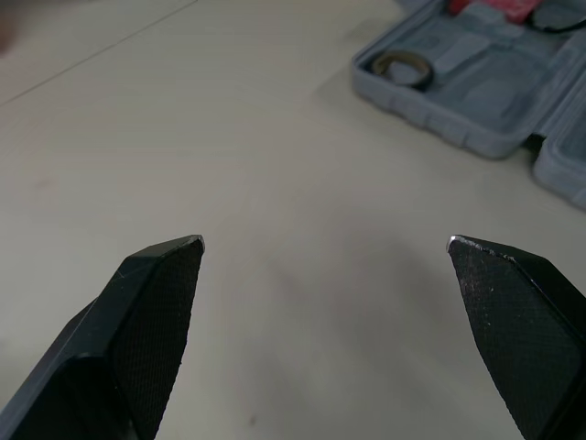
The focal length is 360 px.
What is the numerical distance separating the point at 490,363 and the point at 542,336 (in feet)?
0.069

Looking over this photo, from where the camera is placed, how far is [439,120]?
0.702 feet

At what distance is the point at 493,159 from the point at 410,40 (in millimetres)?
116

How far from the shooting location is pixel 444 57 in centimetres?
25.1

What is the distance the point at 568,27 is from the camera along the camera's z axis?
0.862ft

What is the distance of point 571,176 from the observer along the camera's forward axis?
0.593 feet

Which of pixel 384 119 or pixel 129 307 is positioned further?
pixel 384 119

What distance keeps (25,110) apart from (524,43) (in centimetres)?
37.2

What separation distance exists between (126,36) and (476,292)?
342 millimetres

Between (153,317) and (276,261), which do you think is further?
(276,261)

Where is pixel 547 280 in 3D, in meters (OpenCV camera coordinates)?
(0.049, 0.012, 0.068)

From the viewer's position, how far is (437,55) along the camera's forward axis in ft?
0.850

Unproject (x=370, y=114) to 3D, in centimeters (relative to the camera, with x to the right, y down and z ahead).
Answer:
(5.0, -6.9, 23.6)

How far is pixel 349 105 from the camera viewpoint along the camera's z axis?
0.240 meters

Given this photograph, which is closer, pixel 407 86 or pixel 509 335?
pixel 509 335

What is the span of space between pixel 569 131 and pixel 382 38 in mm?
133

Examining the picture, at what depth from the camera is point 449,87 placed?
0.791 feet

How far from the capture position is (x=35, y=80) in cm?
27.9

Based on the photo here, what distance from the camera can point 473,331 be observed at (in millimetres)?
89

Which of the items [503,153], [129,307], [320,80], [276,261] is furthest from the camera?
[320,80]

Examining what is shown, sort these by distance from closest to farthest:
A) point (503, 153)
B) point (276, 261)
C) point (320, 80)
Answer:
point (276, 261) → point (503, 153) → point (320, 80)

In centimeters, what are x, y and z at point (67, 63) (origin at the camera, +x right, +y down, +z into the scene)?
(-18.6, -12.7, 29.0)

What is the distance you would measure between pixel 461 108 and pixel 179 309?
8.64 inches
